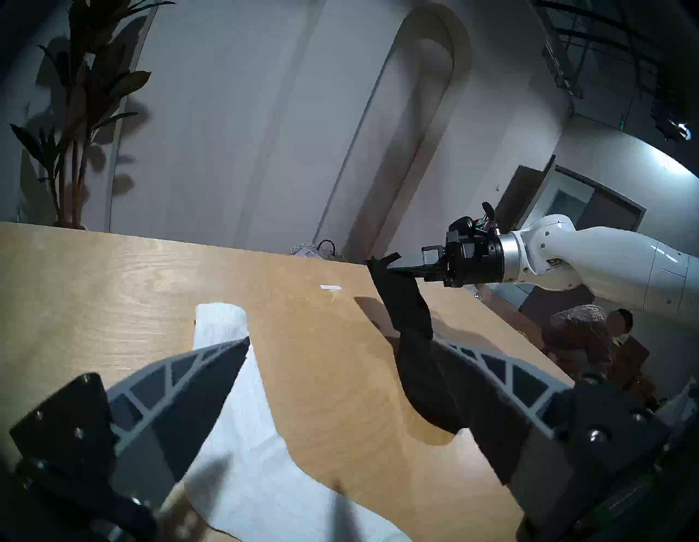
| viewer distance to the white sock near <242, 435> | 0.20 m |
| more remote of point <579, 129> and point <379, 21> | point <579, 129> |
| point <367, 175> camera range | 2.13 m |
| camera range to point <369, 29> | 1.36 m |
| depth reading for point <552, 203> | 4.94 m |
